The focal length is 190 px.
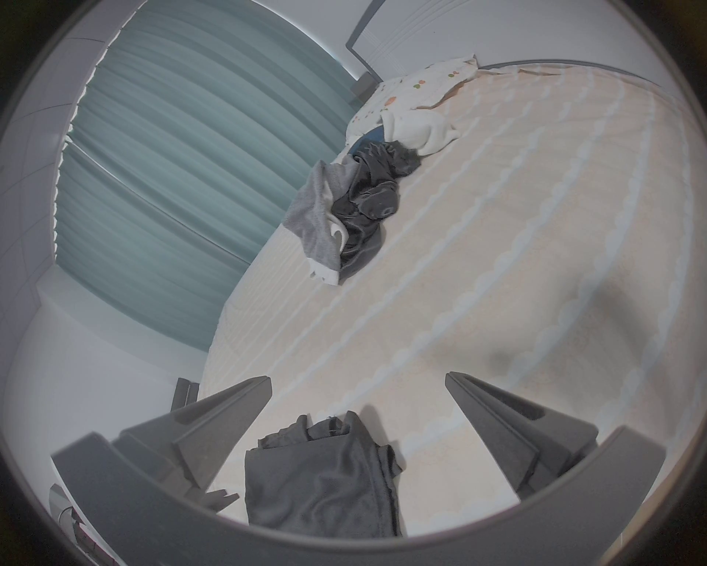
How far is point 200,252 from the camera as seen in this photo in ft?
4.637

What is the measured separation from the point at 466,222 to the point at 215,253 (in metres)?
1.872

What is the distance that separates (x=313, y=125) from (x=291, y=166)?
34.2 centimetres

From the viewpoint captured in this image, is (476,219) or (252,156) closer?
(476,219)

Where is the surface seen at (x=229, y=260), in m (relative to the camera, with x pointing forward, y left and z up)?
(1.551, 1.135, 0.211)

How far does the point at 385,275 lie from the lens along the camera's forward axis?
0.268m

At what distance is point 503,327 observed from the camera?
13.5cm

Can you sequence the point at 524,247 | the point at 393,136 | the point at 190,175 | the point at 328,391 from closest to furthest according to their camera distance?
1. the point at 524,247
2. the point at 328,391
3. the point at 393,136
4. the point at 190,175

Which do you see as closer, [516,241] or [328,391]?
[516,241]

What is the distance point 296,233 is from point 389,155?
0.254 meters

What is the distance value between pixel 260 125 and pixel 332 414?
163.0cm

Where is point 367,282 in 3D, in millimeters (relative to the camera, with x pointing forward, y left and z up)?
(290, -21, 2)

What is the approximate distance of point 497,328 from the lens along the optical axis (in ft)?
0.453

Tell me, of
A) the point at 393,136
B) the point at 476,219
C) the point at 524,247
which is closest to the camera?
the point at 524,247

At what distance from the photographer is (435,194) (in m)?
0.271

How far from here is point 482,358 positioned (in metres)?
0.137

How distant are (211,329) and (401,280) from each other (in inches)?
98.82

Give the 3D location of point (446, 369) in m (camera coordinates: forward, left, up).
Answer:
(0.155, -0.084, -0.078)

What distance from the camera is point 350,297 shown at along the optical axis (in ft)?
0.988

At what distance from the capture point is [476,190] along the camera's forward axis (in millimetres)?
216

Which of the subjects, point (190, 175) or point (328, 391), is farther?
point (190, 175)

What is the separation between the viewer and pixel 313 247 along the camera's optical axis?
402mm

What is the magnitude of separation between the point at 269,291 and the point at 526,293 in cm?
66.4
